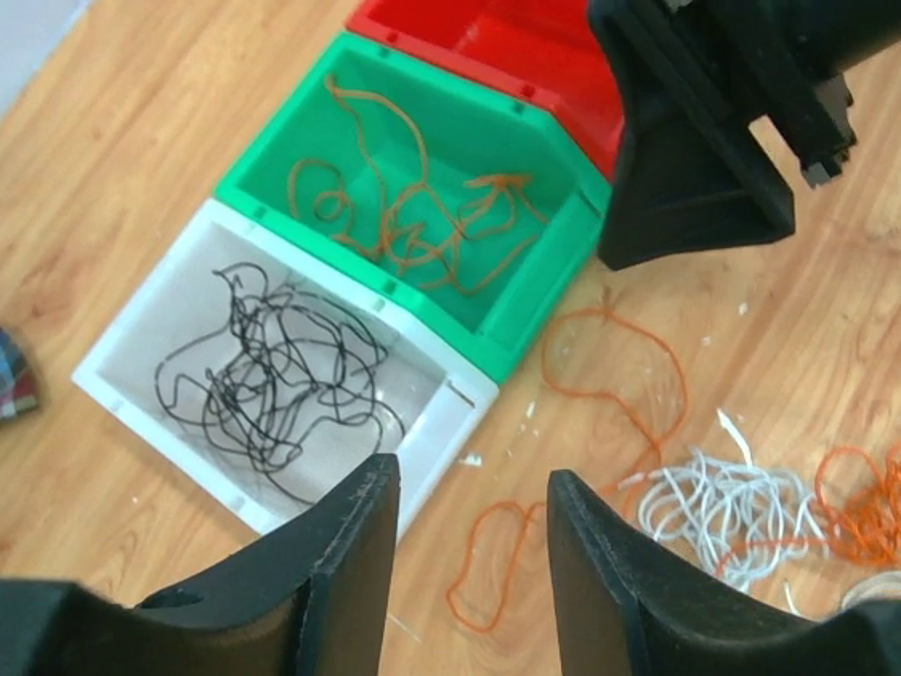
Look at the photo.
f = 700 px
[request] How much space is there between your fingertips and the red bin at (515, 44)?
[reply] 0.395 metres.
